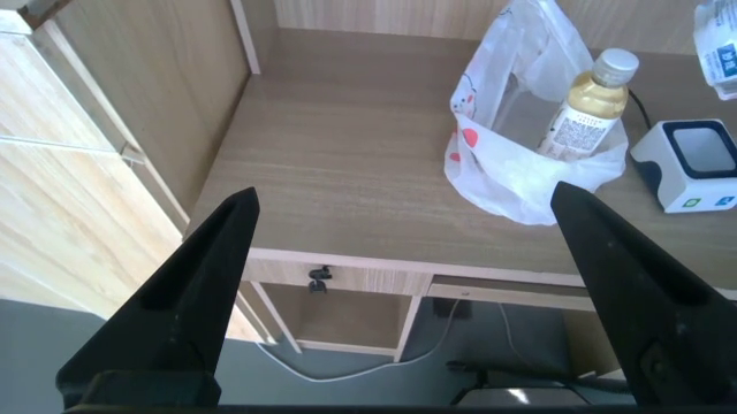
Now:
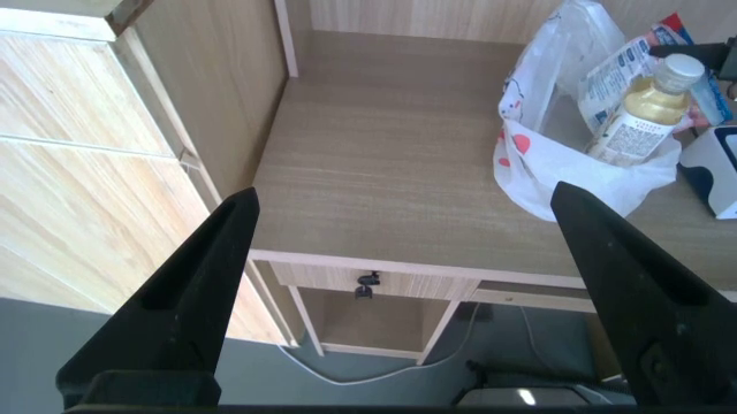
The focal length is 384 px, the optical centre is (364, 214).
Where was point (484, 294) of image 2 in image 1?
[440, 289]
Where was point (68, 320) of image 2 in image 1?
[47, 318]
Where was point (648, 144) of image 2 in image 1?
[592, 138]
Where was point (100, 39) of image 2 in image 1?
[17, 32]
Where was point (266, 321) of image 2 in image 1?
[238, 317]
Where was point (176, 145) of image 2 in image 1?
[116, 139]
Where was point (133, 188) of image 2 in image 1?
[82, 183]
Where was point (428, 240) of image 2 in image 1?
[377, 234]
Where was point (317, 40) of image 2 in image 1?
[283, 38]
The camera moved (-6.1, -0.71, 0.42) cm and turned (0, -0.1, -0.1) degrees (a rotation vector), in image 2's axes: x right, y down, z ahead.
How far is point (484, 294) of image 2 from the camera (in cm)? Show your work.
In image 1: (440, 289)
Lens distortion: small
Without the rotation = (440, 289) rotated by (0, 0.1, 0.1) degrees = (441, 289)
Disparity in x = 441 - 484 = -43 px
Pixels from centre = 441 - 364 = 77 px
Depth = (focal length × move right - pixels from centre × move ahead) / disparity = (384 × (-6.1) - 77 × 0.42) / (-43) = (-2342.4 - 32.34) / (-43) = -2374.74 / (-43) = 55.2 cm
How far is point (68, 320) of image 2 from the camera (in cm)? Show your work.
In image 1: (47, 318)
Lens distortion: small
Without the rotation = (47, 318) rotated by (0, 0.1, 0.1) degrees = (48, 317)
Disparity in x = 48 - 68 = -20 px
Pixels from centre = 48 - 364 = -316 px
Depth = (focal length × move right - pixels from centre × move ahead) / disparity = (384 × (-6.1) - (-316) × 0.42) / (-20) = (-2342.4 - (-132.72)) / (-20) = -2209.68 / (-20) = 110.5 cm
